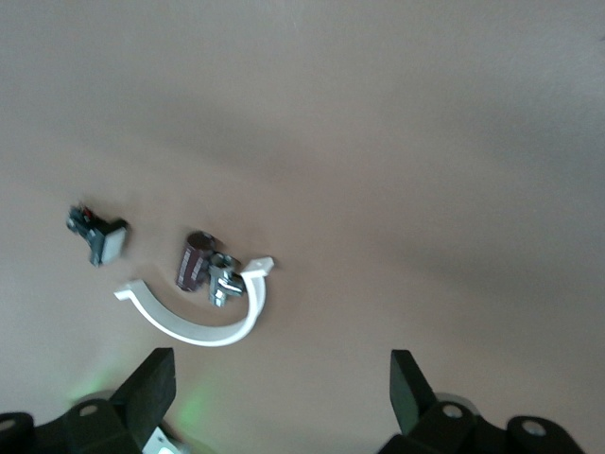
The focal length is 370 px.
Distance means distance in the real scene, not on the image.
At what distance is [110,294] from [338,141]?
1.141ft

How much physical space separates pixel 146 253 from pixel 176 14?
0.799ft

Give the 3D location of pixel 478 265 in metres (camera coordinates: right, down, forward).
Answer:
(0.155, 0.031, 0.326)

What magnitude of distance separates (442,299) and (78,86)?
1.288ft

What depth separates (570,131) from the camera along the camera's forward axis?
10.29 inches

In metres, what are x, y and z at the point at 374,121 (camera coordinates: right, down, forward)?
(0.055, -0.086, 0.289)

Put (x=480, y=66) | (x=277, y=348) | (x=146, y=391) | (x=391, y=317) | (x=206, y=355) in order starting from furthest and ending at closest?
(x=206, y=355)
(x=277, y=348)
(x=391, y=317)
(x=480, y=66)
(x=146, y=391)

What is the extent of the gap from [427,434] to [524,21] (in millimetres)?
264

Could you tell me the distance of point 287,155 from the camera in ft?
1.04

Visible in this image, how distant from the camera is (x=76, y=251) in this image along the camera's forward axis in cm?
43.3

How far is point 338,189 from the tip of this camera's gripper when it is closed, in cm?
19.0

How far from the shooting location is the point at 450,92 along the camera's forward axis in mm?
267

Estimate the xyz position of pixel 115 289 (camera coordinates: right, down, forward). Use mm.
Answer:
(-234, 73, 449)

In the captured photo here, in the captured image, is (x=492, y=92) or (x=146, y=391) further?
(x=492, y=92)

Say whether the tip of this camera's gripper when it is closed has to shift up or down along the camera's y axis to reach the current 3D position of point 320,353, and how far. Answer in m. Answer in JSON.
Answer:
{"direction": "down", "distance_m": 0.078}

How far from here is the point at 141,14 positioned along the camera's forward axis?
29.0cm

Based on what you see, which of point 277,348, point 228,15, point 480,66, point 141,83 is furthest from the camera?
point 277,348

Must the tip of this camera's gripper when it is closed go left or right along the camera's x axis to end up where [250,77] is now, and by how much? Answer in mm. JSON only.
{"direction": "left", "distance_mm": 34}

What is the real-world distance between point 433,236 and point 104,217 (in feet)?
1.12

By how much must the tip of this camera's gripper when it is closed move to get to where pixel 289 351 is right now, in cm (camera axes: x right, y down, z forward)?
(-0.8, 7.9, 26.6)

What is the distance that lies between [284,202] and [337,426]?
0.32 m

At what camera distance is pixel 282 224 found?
0.35 m

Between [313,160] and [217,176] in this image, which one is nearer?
[313,160]

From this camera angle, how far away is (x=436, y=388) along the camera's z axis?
407mm

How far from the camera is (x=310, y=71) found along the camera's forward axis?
0.28 m

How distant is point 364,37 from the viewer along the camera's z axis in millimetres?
263
